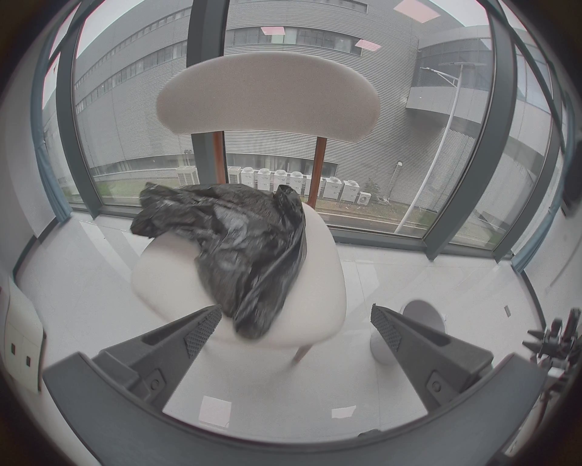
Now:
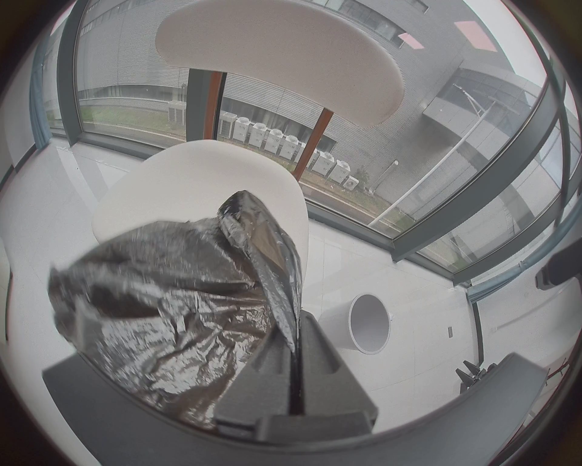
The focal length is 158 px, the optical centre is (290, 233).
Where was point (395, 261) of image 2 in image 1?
[431, 259]
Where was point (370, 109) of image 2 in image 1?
[357, 124]
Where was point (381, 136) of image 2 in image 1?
[376, 144]
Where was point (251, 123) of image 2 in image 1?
[255, 170]
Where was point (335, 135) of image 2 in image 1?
[334, 158]
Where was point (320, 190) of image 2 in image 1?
[337, 213]
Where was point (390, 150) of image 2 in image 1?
[390, 154]
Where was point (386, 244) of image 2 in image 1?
[418, 245]
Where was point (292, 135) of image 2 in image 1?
[295, 170]
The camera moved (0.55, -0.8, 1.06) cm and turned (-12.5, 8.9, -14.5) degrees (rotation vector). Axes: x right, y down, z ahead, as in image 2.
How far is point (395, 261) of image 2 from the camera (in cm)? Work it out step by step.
In image 1: (431, 259)
Lens distortion: too large to triangulate
Depth ≈ 110.6 cm
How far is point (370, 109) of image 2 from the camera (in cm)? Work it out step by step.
In image 1: (357, 124)
Lens distortion: too large to triangulate
Depth ≈ 21.6 cm
